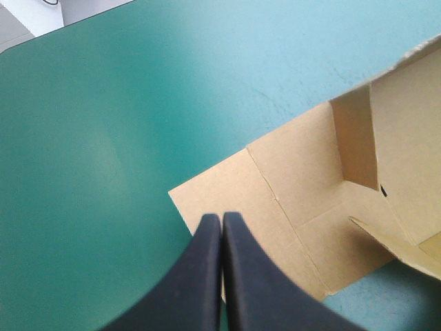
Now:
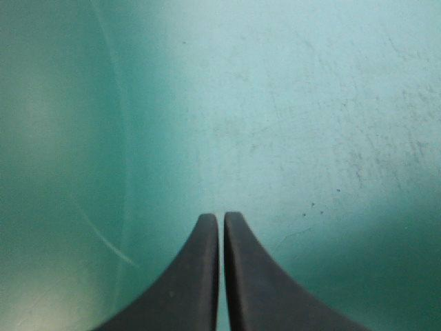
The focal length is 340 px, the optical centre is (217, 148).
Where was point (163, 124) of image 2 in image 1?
[160, 190]
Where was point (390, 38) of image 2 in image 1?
[335, 68]
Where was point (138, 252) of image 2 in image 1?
hidden
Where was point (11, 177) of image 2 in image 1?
[64, 254]
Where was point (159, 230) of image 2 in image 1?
hidden
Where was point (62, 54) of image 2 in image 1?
[83, 154]
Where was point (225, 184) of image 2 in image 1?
hidden
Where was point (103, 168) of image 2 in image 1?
[122, 234]
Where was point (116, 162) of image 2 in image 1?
[130, 227]
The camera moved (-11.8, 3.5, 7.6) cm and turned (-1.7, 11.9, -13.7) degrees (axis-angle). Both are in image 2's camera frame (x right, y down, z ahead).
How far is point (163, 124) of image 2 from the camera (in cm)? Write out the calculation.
Match in image 1: (160, 190)
Lens distortion: small
Corrected for the turn = (160, 190) rotated by (1.7, -11.9, 13.7) degrees = (77, 158)
Shift in x = 77 − 163 = -86 px
Pixels from centre = 77 − 217 = -140 px
Depth = (focal length × move right − pixels from centre × move ahead) ÷ shift = (340 × (-11.8) − (-140) × 7.6) ÷ (-86) = (-4012 − (-1064)) ÷ (-86) = -2948 ÷ (-86) = 34.3 cm
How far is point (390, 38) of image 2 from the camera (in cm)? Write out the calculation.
Match in image 1: (335, 68)
Lens distortion: small
Corrected for the turn = (335, 68) rotated by (1.7, -11.9, 13.7) degrees = (277, 83)
Shift in x = 277 − 390 = -113 px
Pixels from centre = 277 − 217 = 60 px
Depth = (focal length × move right − pixels from centre × move ahead) ÷ shift = (340 × (-11.8) − 60 × 7.6) ÷ (-113) = (-4012 − 456) ÷ (-113) = -4468 ÷ (-113) = 39.5 cm
